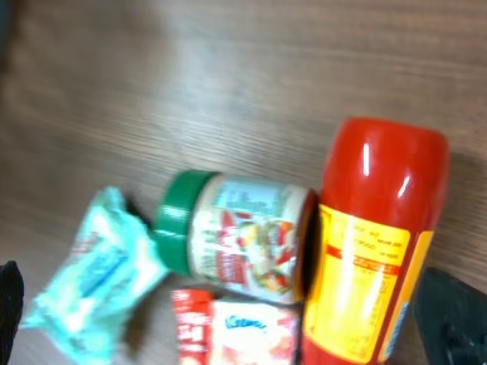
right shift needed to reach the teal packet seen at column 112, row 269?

No.

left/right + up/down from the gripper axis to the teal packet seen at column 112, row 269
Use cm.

Aligning the claw with the teal packet seen at column 112, row 269 in the gripper's own frame takes 7.6cm left and 13.3cm down.

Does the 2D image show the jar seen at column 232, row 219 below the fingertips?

No.

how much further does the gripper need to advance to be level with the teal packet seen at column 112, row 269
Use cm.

The forward distance from the fingertips along the tool axis to the teal packet seen at column 112, row 269 is 14.9cm.

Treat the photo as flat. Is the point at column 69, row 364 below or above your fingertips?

The point at column 69, row 364 appears below the fingertips in the photo.

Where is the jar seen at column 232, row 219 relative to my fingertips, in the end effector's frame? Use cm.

In the end effector's own frame, reaching the jar seen at column 232, row 219 takes a move of 0.6cm right, 5.9cm down and 10.7cm forward.

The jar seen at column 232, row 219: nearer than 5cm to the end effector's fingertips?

No.

